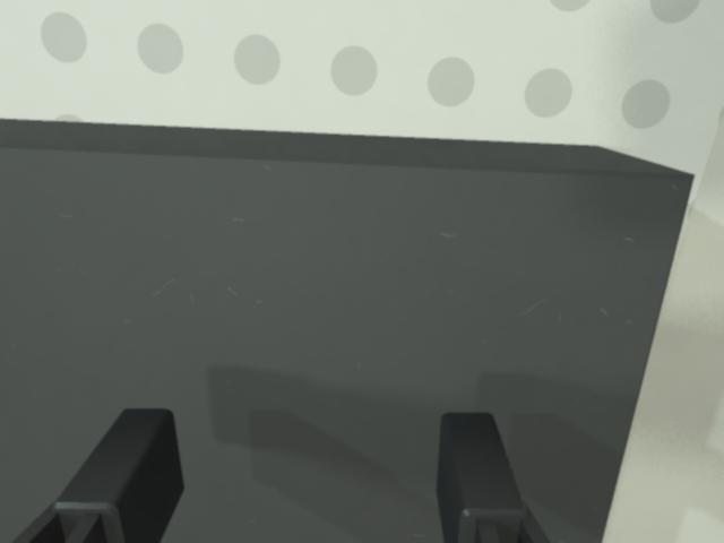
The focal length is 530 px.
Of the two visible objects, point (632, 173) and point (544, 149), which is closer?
point (632, 173)

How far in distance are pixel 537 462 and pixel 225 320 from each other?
0.066 meters

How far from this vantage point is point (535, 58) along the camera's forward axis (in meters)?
0.119

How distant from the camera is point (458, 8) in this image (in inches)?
4.56

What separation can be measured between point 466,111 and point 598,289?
5.4cm

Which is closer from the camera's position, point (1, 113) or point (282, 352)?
point (282, 352)

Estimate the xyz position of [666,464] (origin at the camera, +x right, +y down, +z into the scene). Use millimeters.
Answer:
(89, 56, 154)

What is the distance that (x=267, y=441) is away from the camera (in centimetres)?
10.4

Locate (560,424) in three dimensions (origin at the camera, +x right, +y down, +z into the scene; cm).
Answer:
(3.8, 2.9, 10.0)

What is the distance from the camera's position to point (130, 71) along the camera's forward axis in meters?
0.123

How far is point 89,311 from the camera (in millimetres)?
96

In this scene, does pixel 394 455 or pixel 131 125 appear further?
pixel 131 125

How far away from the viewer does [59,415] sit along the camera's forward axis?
0.342 feet

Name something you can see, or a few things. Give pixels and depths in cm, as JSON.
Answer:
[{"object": "box", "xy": [326, 318], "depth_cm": 9.5}]

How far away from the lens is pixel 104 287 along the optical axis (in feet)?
0.310

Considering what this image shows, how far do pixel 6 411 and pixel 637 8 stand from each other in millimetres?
155

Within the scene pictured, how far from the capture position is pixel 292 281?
0.304ft

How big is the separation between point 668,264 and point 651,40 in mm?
58
